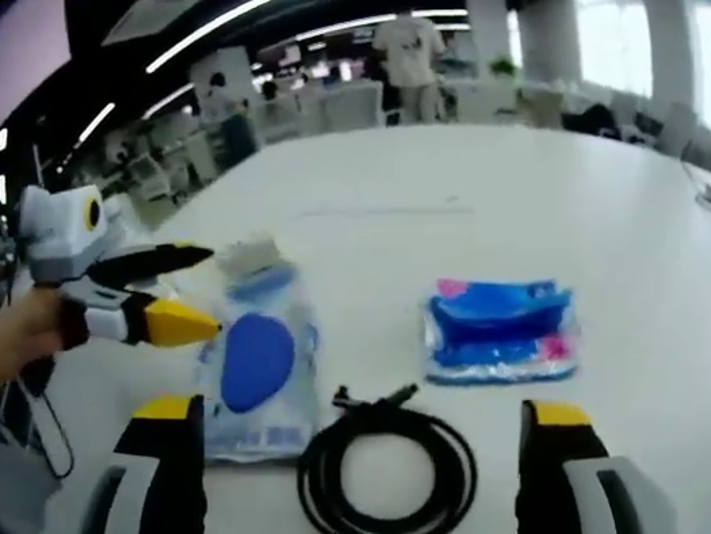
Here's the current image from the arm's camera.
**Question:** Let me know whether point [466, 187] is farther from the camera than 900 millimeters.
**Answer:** No.

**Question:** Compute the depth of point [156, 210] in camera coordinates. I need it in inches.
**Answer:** Approximately 115.2 inches.

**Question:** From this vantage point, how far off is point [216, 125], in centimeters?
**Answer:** Its depth is about 302.1 centimeters.

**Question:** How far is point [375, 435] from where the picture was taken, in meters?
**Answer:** 0.182 meters from the camera.

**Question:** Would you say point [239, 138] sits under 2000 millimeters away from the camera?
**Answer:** No.

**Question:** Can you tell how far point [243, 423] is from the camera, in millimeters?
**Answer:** It's 196 millimeters away.

